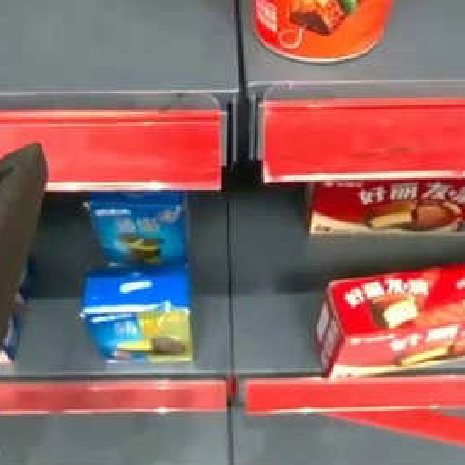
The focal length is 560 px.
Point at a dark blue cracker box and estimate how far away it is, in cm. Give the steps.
Position in the image: (136, 301)
Opposite edges: (84, 318), (189, 313)
Apparent span = sqrt((189 - 84)**2 + (318 - 313)**2) = 105 px
Actual span ~ 9.7 cm
Depth = focal length * actual span / apparent span = 560 * 9.7 / 105 = 51.7 cm
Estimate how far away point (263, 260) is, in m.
0.679
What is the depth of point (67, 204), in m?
0.721
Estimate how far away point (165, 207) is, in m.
0.568
